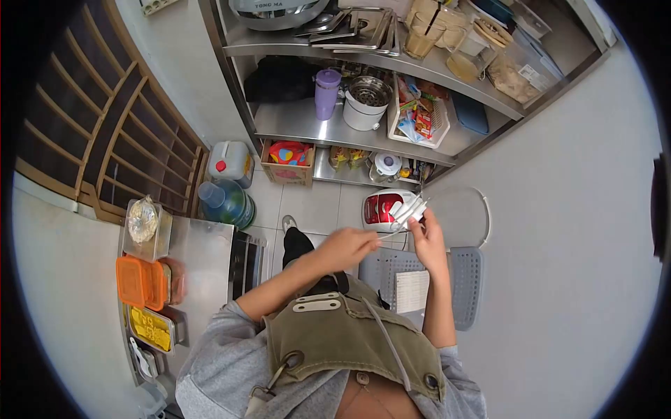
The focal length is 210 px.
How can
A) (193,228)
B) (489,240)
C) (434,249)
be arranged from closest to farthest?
(434,249), (193,228), (489,240)

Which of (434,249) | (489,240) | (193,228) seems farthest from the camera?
(489,240)

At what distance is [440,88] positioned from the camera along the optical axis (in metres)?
0.693

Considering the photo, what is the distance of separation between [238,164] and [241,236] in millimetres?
432

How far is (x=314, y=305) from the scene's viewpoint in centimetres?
26.5

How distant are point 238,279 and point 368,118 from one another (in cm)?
93.4

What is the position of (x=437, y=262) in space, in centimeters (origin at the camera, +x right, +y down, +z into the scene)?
(16.7, 9.5, 33.4)

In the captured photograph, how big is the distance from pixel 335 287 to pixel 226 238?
0.408 metres

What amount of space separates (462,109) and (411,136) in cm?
24.5

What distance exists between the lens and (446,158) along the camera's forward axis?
91.7 centimetres

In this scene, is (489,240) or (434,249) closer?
(434,249)

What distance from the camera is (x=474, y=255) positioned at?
2.462 feet

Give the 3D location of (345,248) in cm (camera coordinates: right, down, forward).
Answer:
(0.9, 7.2, 36.6)

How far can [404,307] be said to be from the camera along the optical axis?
0.944 meters

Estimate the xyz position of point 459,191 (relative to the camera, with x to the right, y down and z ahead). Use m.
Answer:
(0.558, -0.077, 0.894)

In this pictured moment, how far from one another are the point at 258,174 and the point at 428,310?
1436 mm

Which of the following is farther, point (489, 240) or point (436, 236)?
point (489, 240)

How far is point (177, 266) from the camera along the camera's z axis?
599mm

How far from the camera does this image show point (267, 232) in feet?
4.481

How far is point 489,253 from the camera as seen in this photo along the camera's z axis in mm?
681

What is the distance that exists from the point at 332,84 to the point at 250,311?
0.716 meters

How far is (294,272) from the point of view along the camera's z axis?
1.182 ft

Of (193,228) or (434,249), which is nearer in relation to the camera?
(434,249)
